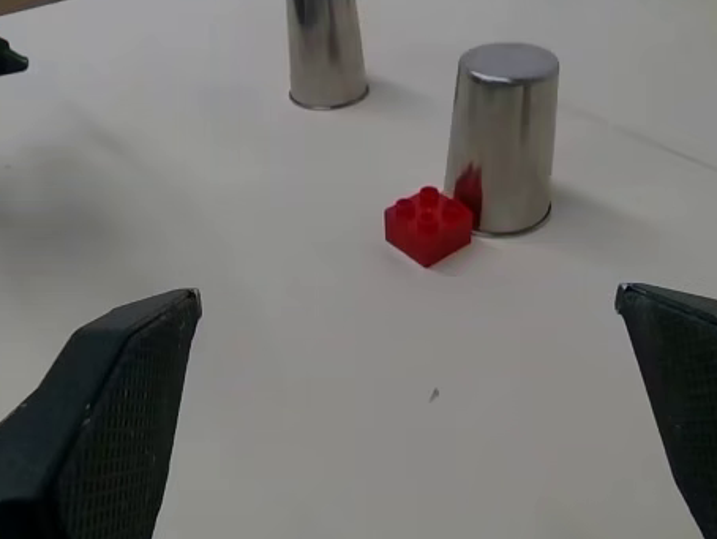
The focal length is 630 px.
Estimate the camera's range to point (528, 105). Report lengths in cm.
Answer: 27.6 centimeters.
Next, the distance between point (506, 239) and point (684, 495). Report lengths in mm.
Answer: I get 230 millimeters.
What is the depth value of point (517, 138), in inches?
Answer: About 11.2 inches.
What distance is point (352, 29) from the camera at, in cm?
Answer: I'd estimate 41.3 centimeters.
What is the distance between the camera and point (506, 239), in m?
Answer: I'd estimate 0.310 meters.
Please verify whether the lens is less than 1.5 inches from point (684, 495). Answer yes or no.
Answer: No.
